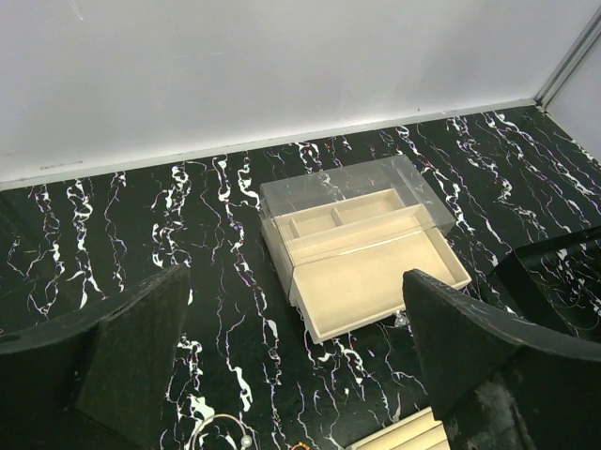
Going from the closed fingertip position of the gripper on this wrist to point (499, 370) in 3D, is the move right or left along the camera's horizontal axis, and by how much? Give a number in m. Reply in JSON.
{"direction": "right", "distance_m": 0.045}

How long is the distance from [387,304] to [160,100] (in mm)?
463

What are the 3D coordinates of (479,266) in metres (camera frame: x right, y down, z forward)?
(0.281, 0.061, 0.576)

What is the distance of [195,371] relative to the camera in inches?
17.49

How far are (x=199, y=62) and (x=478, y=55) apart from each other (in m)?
0.554

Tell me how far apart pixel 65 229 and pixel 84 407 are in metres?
0.561

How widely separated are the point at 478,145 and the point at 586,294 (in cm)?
34.3

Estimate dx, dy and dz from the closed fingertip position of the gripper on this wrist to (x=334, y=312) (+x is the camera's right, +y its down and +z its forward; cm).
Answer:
(4.4, 8.8, 31.8)

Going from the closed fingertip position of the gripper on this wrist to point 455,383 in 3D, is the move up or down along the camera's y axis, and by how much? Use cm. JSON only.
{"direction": "down", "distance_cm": 2.3}

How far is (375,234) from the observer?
0.528 m

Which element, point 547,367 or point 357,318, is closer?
point 547,367

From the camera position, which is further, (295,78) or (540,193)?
(540,193)

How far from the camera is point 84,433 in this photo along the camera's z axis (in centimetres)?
7.8

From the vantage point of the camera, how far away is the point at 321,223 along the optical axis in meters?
0.537

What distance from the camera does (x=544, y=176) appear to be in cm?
71.8

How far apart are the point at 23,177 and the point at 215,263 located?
359mm

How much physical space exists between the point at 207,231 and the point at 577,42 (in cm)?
88.9

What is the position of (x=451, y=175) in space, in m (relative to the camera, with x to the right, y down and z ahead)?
(0.283, -0.100, 0.692)

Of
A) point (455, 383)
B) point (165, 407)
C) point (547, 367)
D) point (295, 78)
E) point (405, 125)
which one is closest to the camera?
point (547, 367)

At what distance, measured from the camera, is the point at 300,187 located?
0.516 m

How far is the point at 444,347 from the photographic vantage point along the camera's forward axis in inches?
4.24

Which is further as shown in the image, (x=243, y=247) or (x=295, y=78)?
(x=295, y=78)

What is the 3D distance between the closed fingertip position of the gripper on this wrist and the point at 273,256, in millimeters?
369

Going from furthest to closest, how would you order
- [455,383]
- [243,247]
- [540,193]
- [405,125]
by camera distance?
1. [405,125]
2. [540,193]
3. [243,247]
4. [455,383]

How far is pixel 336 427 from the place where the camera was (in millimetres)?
424

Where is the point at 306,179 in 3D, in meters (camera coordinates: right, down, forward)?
(0.007, -0.069, 0.517)

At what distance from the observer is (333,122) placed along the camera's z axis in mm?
737
